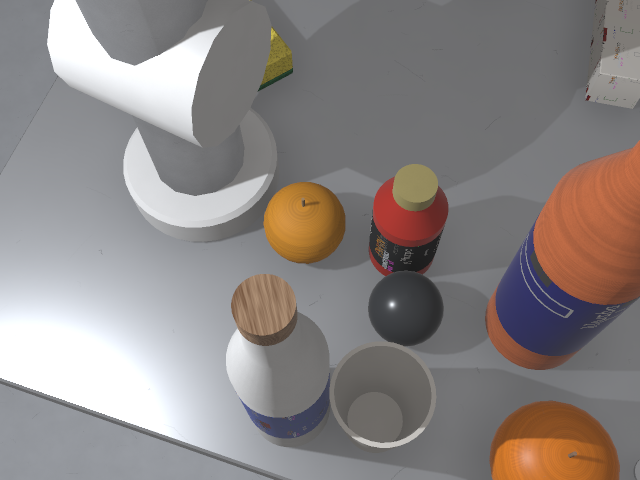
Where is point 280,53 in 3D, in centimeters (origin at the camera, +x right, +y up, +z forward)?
(-3.5, 16.6, 64.0)

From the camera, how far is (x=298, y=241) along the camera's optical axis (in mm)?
543

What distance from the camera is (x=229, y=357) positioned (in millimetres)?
407

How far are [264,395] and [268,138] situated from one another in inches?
10.48

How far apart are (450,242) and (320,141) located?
0.480ft

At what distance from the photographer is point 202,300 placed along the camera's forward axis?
0.578m

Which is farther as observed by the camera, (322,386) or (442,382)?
(442,382)

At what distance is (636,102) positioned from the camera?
63.7cm

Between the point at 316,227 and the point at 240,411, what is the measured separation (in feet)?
0.491

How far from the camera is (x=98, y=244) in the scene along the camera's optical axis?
60.0cm

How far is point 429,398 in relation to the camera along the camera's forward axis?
1.493 ft

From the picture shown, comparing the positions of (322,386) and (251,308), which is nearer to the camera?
(251,308)

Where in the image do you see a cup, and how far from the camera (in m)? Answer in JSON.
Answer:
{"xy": [382, 396], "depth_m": 0.540}

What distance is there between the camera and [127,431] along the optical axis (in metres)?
1.418

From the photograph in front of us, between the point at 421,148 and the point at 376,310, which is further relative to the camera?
the point at 421,148

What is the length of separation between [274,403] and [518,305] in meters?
0.183

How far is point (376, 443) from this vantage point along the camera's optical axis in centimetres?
43.9

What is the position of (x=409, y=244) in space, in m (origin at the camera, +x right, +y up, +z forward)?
(0.064, -0.003, 0.517)
